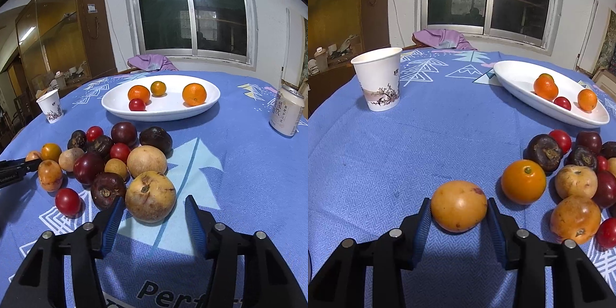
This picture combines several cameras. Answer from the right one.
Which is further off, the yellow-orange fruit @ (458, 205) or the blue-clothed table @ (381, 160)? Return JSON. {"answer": "blue-clothed table"}
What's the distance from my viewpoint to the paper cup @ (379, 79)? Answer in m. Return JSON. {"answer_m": 0.173}
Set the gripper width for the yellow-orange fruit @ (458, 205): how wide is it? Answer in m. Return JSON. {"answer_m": 0.039}
